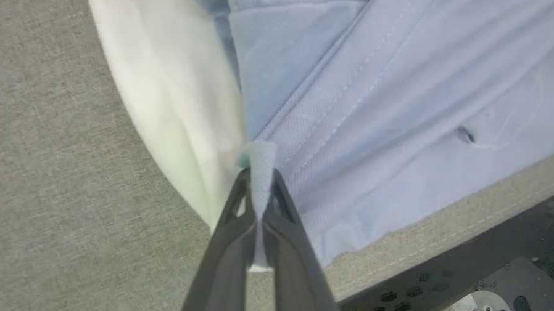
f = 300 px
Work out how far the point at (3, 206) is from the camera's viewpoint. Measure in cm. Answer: 11.4 cm
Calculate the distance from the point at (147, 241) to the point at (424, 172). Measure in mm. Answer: 136 mm
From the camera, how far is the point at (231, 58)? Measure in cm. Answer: 12.0 cm
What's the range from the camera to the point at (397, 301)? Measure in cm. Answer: 44.2 cm
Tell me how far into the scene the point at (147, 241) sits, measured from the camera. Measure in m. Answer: 0.131 m
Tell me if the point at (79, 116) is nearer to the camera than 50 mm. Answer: Nope
